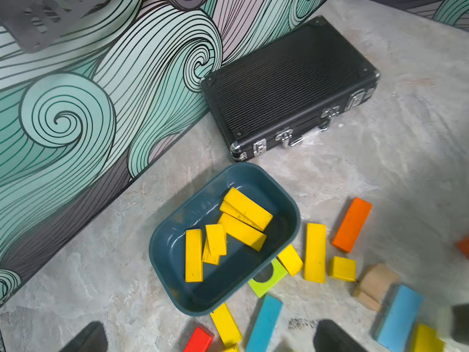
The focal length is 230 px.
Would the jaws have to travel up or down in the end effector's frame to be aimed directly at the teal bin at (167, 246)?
down
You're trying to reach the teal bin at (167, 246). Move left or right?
left
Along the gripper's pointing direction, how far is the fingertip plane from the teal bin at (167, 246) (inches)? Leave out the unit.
11.2
